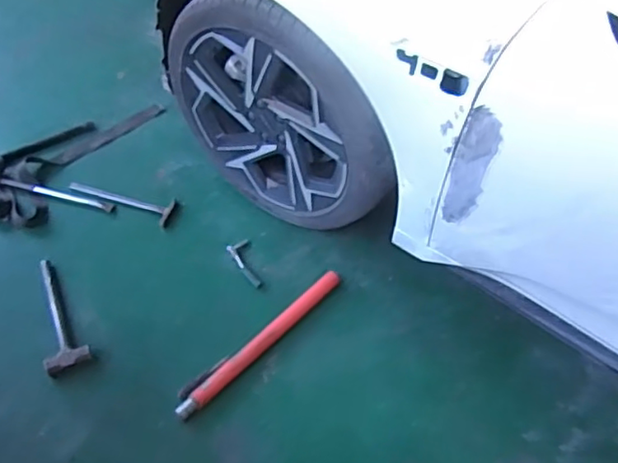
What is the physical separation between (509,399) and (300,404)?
1.756 feet

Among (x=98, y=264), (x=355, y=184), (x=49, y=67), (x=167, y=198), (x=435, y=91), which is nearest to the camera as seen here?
(x=435, y=91)

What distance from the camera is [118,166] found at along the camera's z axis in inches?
72.83

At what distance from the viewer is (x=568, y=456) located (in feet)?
4.902

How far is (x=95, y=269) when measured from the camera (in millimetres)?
1642

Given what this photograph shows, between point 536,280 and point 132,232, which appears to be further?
point 132,232

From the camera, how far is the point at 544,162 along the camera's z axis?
4.242 feet

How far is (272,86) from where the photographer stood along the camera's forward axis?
1.481m

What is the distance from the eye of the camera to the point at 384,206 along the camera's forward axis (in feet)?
5.694

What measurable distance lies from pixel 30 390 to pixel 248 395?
1.690 ft

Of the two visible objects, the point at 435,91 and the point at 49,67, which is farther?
the point at 49,67

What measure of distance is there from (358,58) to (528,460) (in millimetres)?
1031

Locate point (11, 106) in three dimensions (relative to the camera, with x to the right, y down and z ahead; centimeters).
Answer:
(-99.1, -41.5, 204.0)

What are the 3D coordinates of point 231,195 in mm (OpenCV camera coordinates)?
(-231, -107, 1838)

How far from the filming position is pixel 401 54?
3.687 ft

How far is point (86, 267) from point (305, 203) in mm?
612

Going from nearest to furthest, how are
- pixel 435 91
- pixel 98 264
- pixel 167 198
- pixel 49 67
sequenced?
pixel 435 91 < pixel 98 264 < pixel 167 198 < pixel 49 67

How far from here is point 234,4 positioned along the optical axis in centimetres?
137.6

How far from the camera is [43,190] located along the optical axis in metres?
1.754

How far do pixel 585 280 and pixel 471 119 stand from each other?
0.511m

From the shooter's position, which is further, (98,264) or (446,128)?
(98,264)

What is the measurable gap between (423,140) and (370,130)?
148 millimetres

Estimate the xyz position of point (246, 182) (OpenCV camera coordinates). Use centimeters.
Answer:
(-17.7, -14.0, 175.0)
